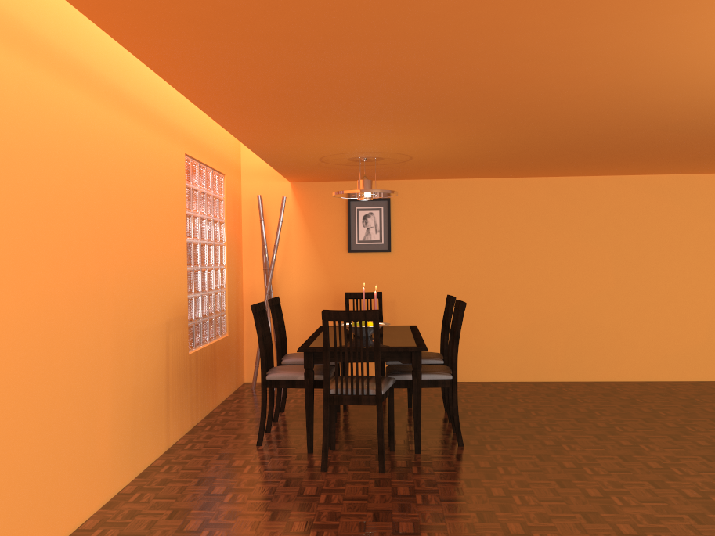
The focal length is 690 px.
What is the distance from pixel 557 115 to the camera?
3312mm

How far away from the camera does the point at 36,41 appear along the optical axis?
2.45m

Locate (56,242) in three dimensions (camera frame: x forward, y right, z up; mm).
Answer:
(2575, -1124, 94)

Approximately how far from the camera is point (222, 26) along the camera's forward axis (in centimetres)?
199

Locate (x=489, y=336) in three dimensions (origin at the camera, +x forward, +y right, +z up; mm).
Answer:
(5867, 1114, -581)

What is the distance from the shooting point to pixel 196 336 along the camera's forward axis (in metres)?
4.51

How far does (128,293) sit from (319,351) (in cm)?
103

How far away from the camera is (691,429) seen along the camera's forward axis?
418 centimetres

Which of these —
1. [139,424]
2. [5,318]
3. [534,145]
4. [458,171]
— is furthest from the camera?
[458,171]

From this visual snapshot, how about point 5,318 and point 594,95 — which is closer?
point 5,318

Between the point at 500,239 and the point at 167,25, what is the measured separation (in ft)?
14.1

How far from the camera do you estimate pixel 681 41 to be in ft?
7.25

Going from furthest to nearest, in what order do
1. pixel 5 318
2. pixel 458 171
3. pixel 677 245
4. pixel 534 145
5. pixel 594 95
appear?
pixel 677 245
pixel 458 171
pixel 534 145
pixel 594 95
pixel 5 318

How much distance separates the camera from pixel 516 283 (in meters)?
5.85

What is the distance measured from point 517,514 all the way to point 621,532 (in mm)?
397

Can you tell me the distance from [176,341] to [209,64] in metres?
2.09

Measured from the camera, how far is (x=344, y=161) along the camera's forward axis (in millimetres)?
4733

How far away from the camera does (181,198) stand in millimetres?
4174

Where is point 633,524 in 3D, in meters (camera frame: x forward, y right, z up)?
(2.71, 1.07, -1.00)

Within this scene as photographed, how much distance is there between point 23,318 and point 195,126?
96.2 inches

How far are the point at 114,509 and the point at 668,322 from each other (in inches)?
184

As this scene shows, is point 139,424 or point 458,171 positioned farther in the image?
point 458,171

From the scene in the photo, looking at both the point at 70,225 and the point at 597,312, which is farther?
the point at 597,312
